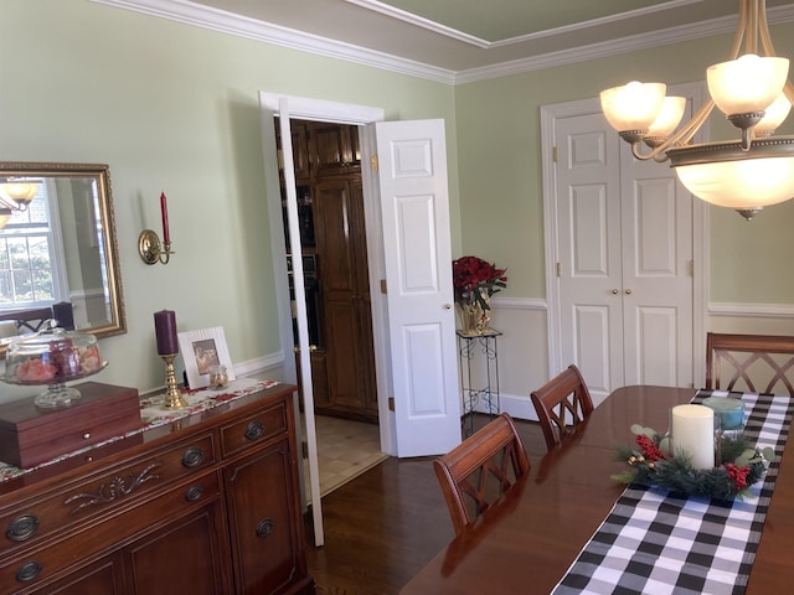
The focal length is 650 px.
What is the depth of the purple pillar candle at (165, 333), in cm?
232.4
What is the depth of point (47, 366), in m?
1.893
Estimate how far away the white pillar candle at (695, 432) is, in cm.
162.3
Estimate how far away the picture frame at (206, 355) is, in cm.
259.2
